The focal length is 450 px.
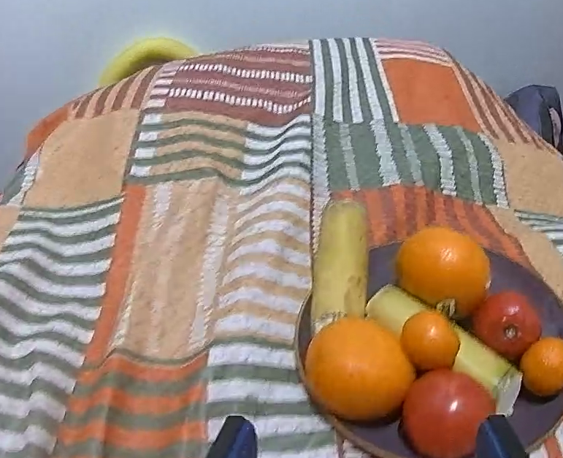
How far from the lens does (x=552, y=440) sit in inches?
8.25

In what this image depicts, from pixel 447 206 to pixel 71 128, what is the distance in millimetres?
421

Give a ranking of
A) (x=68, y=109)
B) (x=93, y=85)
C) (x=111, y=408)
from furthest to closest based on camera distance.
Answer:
1. (x=93, y=85)
2. (x=68, y=109)
3. (x=111, y=408)

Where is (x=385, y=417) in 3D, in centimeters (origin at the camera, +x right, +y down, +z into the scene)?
(5.9, 10.9, 23.9)

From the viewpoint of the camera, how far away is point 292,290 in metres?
0.328

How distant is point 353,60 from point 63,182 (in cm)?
41.9

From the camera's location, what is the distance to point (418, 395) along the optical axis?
20.9 cm

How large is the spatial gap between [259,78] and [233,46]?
0.761 meters

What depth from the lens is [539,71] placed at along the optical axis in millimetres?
1443

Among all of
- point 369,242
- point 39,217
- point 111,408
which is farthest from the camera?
point 39,217

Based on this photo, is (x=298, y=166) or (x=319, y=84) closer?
(x=298, y=166)

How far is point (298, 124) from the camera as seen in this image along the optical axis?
48.4 cm

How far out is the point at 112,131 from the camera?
1.530ft

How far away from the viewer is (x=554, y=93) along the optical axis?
125.2cm

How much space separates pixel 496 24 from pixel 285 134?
48.78 inches

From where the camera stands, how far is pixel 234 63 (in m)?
0.575

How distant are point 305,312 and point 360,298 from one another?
4.1 cm

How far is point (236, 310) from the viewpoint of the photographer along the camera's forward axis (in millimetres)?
300

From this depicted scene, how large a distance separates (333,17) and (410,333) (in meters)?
1.215

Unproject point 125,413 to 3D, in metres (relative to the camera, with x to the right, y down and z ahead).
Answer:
(-0.103, 0.110, 0.256)

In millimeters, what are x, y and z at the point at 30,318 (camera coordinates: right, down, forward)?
(-205, 60, 317)

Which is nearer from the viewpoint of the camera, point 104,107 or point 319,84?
point 104,107

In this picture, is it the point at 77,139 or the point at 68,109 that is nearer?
the point at 77,139
